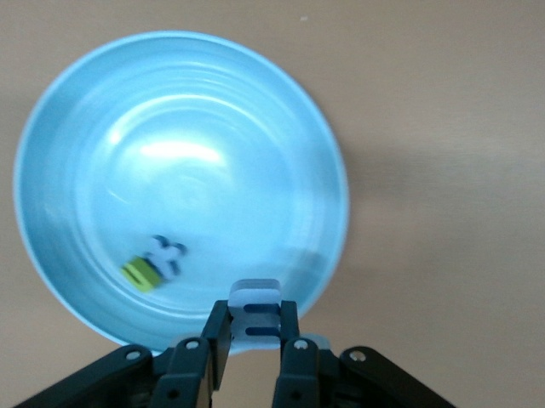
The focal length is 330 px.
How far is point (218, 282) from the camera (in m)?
0.228
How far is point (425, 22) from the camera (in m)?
0.201
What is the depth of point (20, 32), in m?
0.206
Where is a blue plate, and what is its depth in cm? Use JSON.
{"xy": [173, 135], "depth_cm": 21.1}
